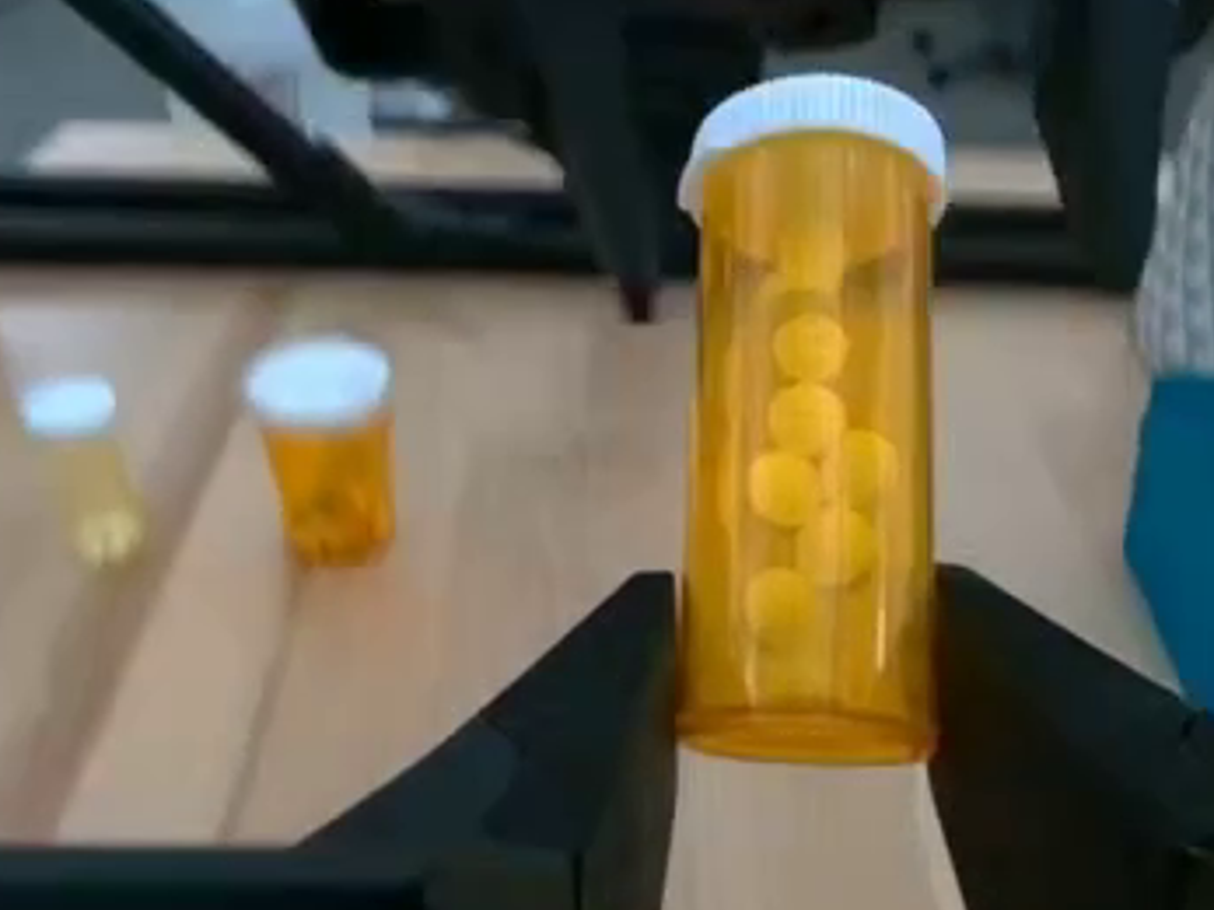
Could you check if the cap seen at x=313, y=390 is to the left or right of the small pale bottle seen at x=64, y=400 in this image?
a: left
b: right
b
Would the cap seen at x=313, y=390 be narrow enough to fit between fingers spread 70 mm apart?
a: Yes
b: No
a
